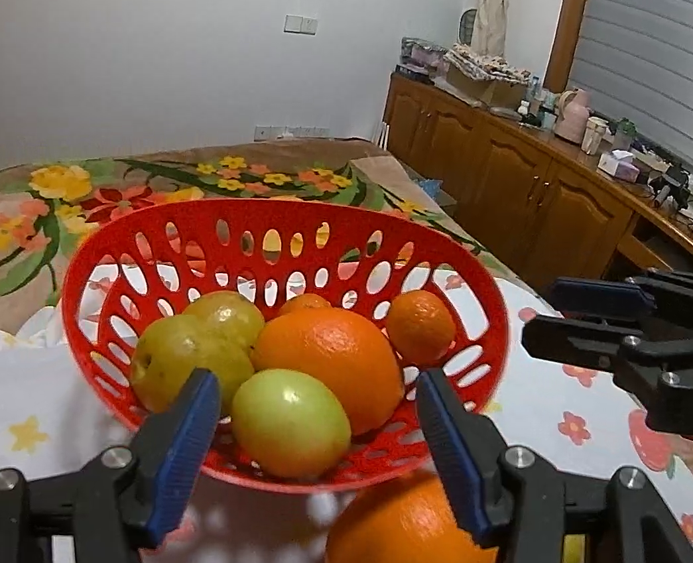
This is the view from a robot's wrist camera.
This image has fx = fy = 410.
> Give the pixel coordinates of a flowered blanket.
205,182
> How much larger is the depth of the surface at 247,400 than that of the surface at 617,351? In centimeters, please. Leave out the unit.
3.8
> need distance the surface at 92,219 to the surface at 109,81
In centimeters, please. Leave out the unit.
109.6
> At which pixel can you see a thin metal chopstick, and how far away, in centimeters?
no thin metal chopstick in view
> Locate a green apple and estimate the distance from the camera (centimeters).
291,420, 16.5 centimeters
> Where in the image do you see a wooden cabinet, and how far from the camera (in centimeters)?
522,176, 148.9 centimeters
